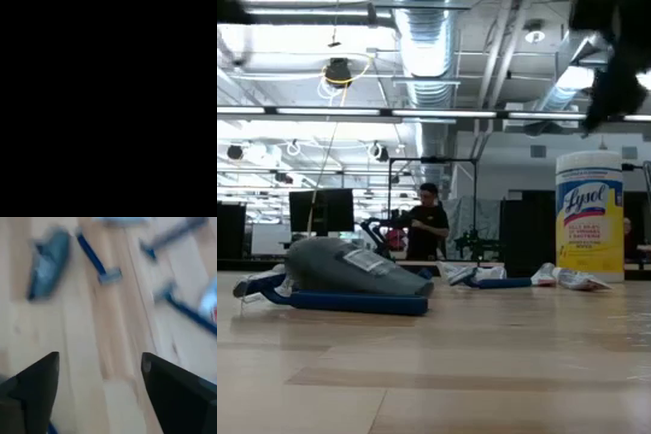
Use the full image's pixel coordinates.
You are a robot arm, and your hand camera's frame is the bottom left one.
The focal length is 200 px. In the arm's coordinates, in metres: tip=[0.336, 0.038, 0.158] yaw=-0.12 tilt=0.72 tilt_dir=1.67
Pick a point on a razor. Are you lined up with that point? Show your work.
Razor: pixel (97, 259)
Spot straight below the gripper: (113, 381)
Gap right in the picture ≈ -0.015 m
Gap up in the picture ≈ 0.190 m
Picture right, in the arm's axes = (cos(yaw), sin(yaw)) = (cos(-0.12), sin(-0.12)) = (0.993, -0.120)
Picture up, in the arm's axes = (-sin(yaw), cos(yaw)) = (0.120, 0.993)
Move = gap right · picture right + gap up · picture up = -0.015 · (0.993, -0.120) + 0.190 · (0.120, 0.993) = (0.008, 0.190) m
New position = tip + move = (0.336, 0.038) + (0.008, 0.190) = (0.344, 0.228) m
Distance to move = √(0.008² + 0.190²) = 0.190 m
Lined up (within 0.02 m)? 0.190 ≥ 0.02, so no
